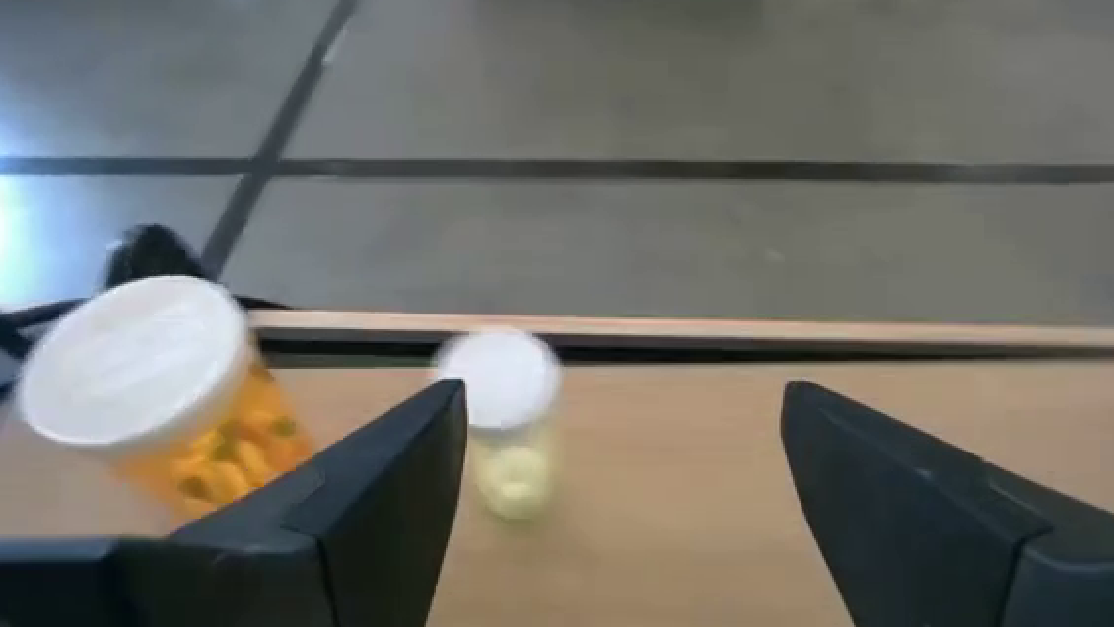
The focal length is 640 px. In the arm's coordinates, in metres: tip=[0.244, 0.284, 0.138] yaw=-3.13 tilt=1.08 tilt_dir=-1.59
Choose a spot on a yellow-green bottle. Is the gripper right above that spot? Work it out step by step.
Yellow-green bottle: at (501, 415)
Where the gripper would land: (588, 575)
Offset right in the image ≈ -0.024 m
Offset up in the image ≈ 0.014 m
Image right, in the arm's axes = (cos(yaw), sin(yaw)) = (cos(-3.13), sin(-3.13)) = (-1.000, -0.012)
Image up, in the arm's axes = (-sin(yaw), cos(yaw)) = (0.012, -1.000)
Move = offset right * image right + offset up * image up = -0.024 * (-1.000, -0.012) + 0.014 * (0.012, -1.000) = (0.024, -0.014) m
Goal = tip + move = (0.244, 0.284) + (0.024, -0.014) = (0.268, 0.270) m
Distance to move = sqrt(0.024^2 + (-0.014)^2) = 0.028 m
Lined up (within 0.02 m)? 0.028 >= 0.02, so no
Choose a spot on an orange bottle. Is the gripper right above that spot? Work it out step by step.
Orange bottle: at (166, 393)
Where the gripper would land: (588, 575)
Offset right in the image ≈ -0.093 m
Offset up in the image ≈ 0.014 m
Image right, in the arm's axes = (cos(yaw), sin(yaw)) = (cos(-3.13), sin(-3.13)) = (-1.000, -0.012)
Image up, in the arm's axes = (-sin(yaw), cos(yaw)) = (0.012, -1.000)
Move = offset right * image right + offset up * image up = -0.093 * (-1.000, -0.012) + 0.014 * (0.012, -1.000) = (0.093, -0.013) m
Goal = tip + move = (0.244, 0.284) + (0.093, -0.013) = (0.337, 0.271) m
Distance to move = sqrt(0.093^2 + (-0.013)^2) = 0.094 m
Lined up (within 0.02 m)? 0.094 >= 0.02, so no
